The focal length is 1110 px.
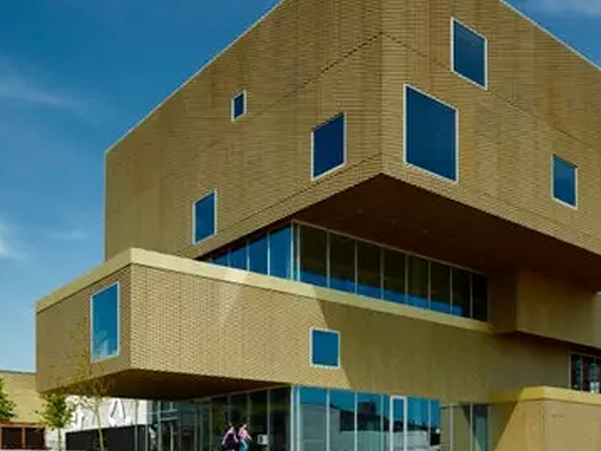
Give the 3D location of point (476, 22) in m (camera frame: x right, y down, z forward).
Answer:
(5.73, -6.61, 36.10)

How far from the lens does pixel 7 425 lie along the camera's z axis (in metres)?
66.4

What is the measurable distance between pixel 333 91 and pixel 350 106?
1.19 m

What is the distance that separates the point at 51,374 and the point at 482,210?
56.4 ft

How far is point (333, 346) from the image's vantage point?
121 feet

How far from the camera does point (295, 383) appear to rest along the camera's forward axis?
3560 cm

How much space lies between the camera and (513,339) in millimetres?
44732

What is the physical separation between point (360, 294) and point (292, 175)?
5232 millimetres

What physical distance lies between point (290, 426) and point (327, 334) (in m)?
3.22

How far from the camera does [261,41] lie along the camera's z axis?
3845 centimetres

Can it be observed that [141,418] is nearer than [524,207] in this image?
No

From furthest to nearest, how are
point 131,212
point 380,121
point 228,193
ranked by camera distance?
point 131,212 → point 228,193 → point 380,121

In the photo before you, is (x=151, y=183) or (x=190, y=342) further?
(x=151, y=183)

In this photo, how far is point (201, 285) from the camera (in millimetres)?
34066

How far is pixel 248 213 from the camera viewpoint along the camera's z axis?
38481 millimetres

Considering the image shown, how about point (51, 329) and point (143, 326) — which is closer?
point (143, 326)

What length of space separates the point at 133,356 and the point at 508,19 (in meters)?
16.9

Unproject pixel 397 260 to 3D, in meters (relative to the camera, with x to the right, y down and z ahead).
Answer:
(3.50, 1.26, 40.17)

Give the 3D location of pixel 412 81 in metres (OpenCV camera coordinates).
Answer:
(3.36, -4.31, 33.13)

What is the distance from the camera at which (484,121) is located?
35.9 meters

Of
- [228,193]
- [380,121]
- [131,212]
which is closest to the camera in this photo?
[380,121]

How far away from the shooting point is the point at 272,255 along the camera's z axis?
125 feet

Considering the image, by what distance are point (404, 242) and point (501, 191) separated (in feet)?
15.4
